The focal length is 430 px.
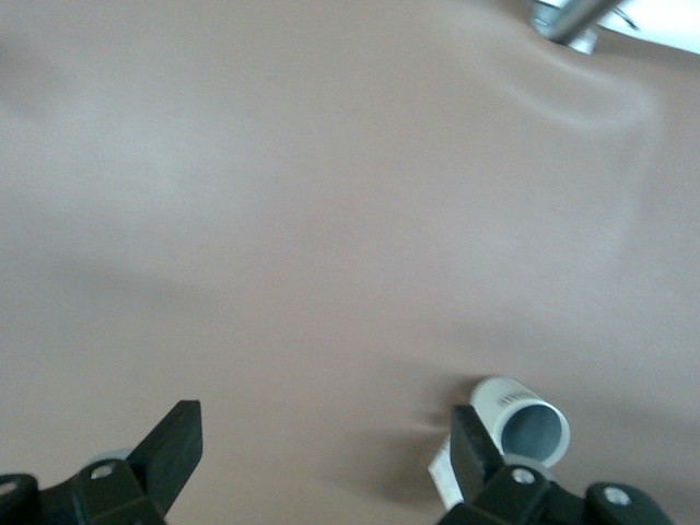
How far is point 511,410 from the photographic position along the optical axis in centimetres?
47.6

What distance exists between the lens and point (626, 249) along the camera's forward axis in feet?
1.836

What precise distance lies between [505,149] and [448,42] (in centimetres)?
15.3

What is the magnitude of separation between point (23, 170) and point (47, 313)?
0.181 metres

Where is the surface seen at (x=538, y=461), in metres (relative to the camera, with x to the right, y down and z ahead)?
(0.215, 0.225, 0.488)

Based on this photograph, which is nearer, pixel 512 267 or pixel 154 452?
pixel 154 452

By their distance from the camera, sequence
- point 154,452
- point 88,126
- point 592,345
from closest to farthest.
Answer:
point 154,452 → point 88,126 → point 592,345

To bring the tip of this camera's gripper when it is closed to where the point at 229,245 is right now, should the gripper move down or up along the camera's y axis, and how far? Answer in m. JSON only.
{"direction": "up", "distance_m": 0.090}

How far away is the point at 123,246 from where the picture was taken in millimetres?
532

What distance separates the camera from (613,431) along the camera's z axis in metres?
0.577

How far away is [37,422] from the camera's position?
1.779 feet

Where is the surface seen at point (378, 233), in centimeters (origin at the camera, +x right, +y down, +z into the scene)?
(3.3, -4.3, 54.5)

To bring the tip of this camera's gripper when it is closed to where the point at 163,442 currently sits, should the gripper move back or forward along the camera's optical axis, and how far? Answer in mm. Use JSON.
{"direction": "back", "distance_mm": 44}

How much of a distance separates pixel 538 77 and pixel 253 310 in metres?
0.473

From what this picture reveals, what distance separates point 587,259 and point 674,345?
0.172 m

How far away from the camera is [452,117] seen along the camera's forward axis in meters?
0.538

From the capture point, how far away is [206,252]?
0.537m

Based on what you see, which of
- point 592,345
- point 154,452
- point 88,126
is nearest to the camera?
point 154,452

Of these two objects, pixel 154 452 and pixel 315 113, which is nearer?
pixel 154 452

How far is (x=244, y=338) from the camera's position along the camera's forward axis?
21.52 inches

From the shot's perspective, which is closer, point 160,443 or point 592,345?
point 160,443

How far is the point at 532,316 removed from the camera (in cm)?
56.1

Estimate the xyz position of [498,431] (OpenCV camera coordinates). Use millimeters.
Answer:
(164, 187, 479)

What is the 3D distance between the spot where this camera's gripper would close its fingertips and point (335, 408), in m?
0.413

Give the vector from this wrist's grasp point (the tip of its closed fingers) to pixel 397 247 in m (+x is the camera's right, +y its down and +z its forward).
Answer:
(0.067, -0.087, 0.383)

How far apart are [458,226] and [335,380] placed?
0.256 meters

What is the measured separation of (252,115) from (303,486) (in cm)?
48.8
